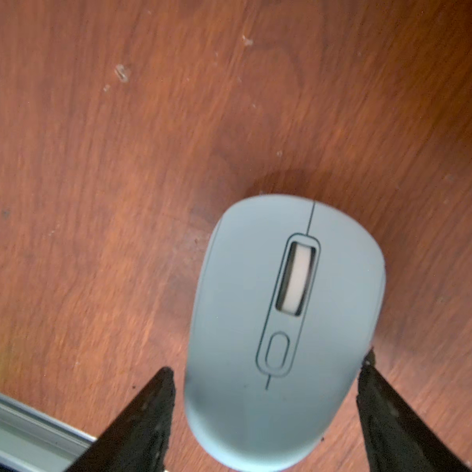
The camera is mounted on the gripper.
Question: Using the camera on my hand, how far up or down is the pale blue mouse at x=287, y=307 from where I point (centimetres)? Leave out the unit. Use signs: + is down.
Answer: -3.3

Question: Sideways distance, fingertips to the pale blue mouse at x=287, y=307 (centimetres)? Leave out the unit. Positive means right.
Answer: 0.4

